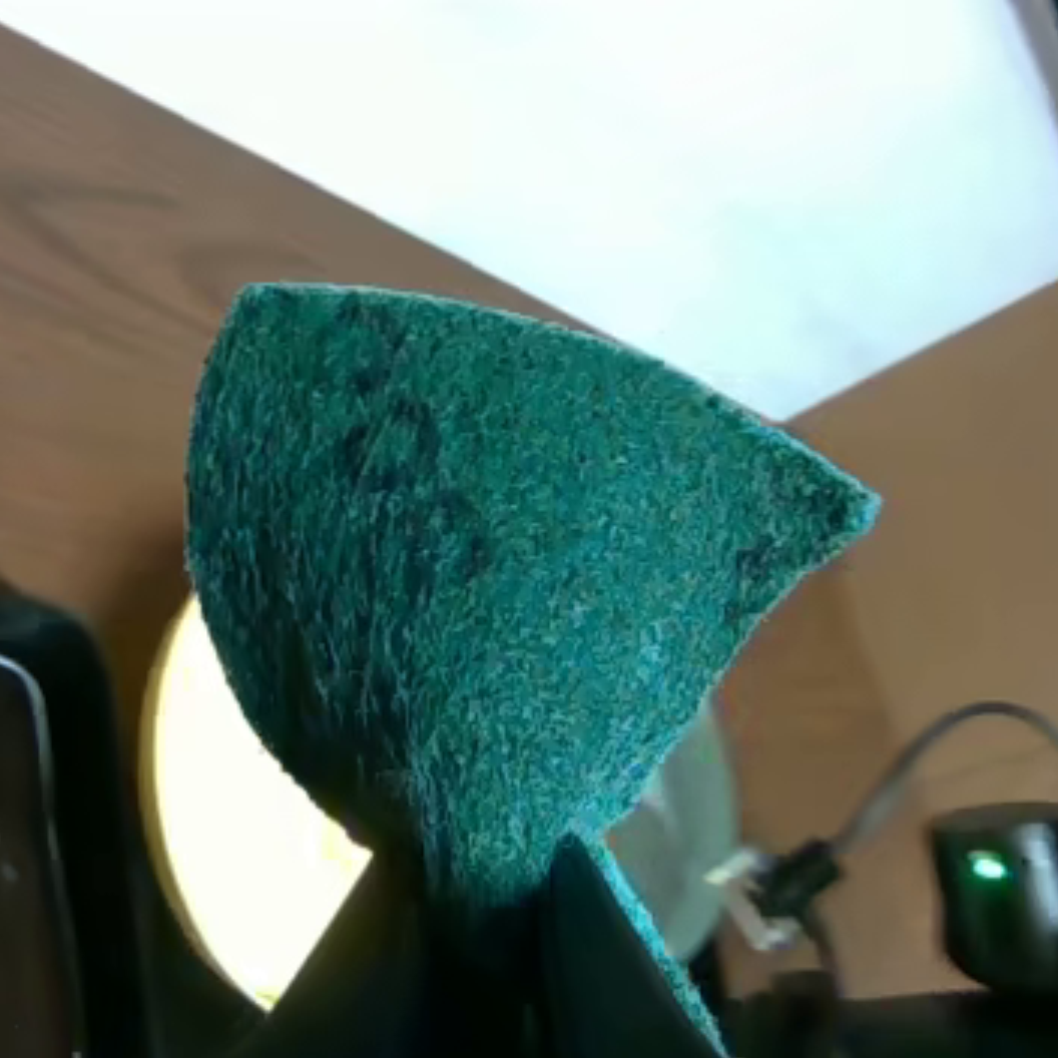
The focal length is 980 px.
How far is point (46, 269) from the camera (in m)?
0.411
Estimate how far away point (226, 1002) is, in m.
0.327
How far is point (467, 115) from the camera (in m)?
0.588
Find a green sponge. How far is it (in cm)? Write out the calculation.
Position in the image: (509, 530)
Edges: (220, 339), (683, 727)
Apparent span = √((683 − 220)² + (727 − 339)²) = 604 px
Physical span ≈ 5.8 cm
Distance = focal length × physical span / apparent span = 980 × 5.8 / 604 = 9.4 cm
